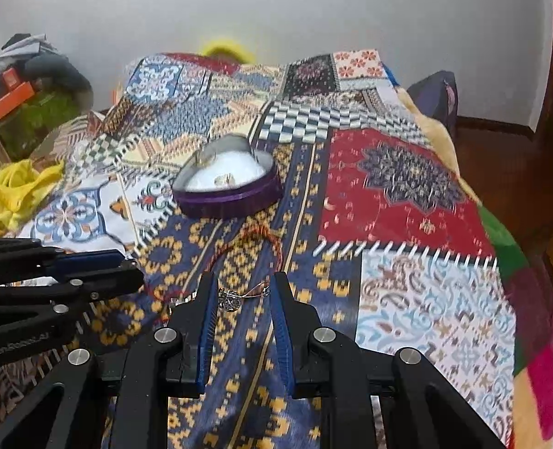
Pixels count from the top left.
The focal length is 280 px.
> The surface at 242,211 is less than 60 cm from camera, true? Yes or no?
Yes.
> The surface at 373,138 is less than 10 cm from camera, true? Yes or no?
No.
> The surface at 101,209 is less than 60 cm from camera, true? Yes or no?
Yes.
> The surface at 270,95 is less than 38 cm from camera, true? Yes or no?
No.
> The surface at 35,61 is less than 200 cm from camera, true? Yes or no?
Yes.
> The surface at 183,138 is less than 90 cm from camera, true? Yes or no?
Yes.
